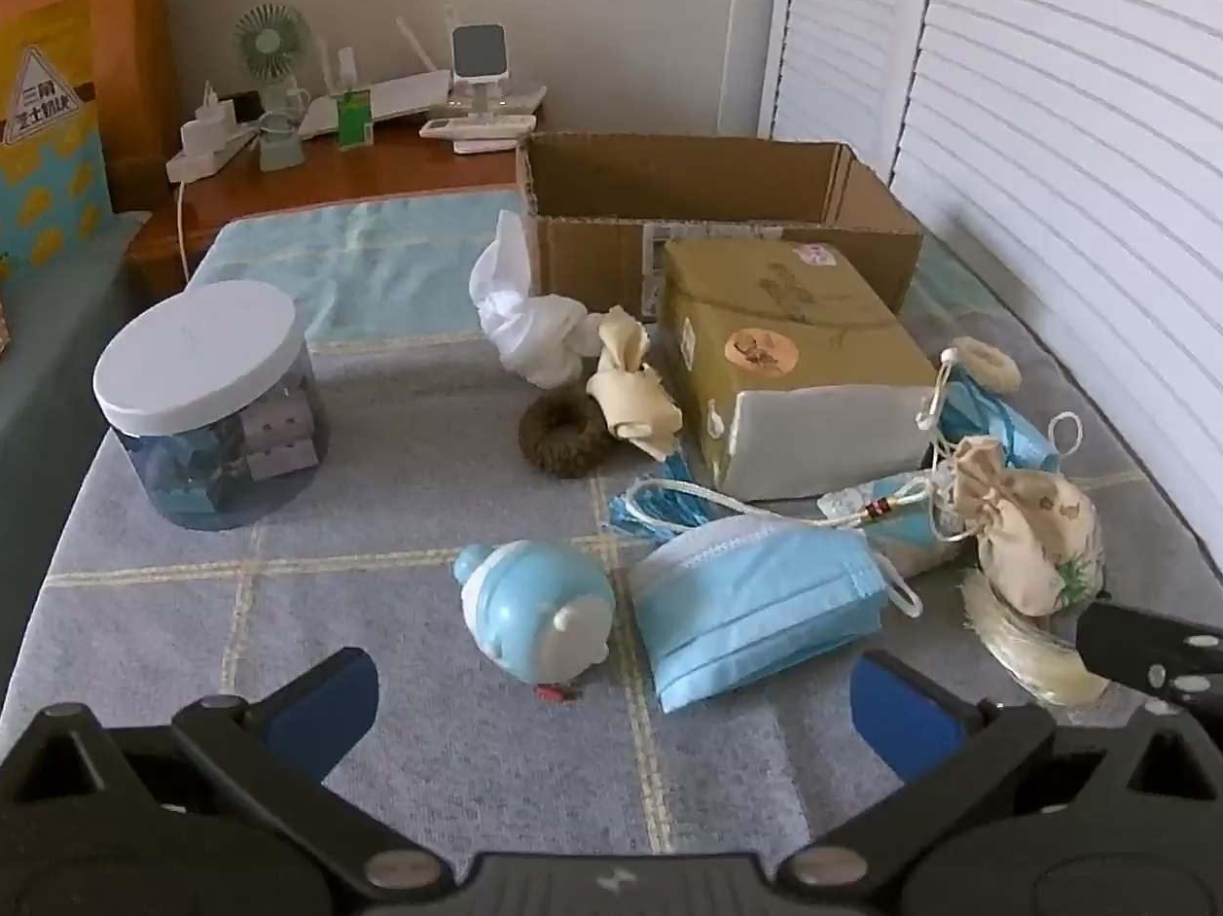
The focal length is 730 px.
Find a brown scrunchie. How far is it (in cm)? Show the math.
Pixel: (561, 435)
Edge pixels: (522, 456), (602, 415)
Apparent size = sqrt((602 - 522)^2 + (456 - 415)^2) = 90 px
Actual size ≈ 4.0 cm
Depth = focal length * actual size / apparent size = 730 * 4.0 / 90 = 32.4 cm
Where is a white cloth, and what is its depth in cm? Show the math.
Pixel: (527, 318)
Edge pixels: (481, 253), (579, 377)
Apparent size = sqrt((579 - 481)^2 + (377 - 253)^2) = 158 px
Actual size ≈ 7.5 cm
Depth = focal length * actual size / apparent size = 730 * 7.5 / 158 = 34.7 cm
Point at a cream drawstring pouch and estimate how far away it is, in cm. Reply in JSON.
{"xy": [1033, 537], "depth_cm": 23.7}
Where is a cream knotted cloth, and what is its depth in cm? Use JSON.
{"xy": [629, 391], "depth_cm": 31.0}
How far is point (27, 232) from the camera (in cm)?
58.8
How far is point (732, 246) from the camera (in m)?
0.343
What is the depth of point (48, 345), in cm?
52.4
